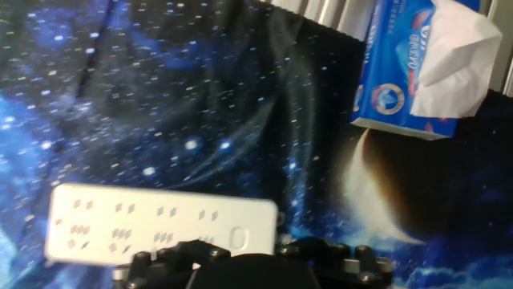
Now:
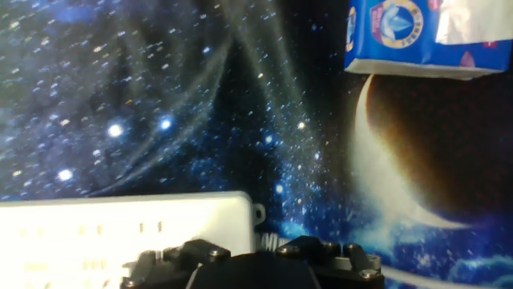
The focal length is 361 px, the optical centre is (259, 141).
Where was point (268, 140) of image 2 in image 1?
[292, 166]
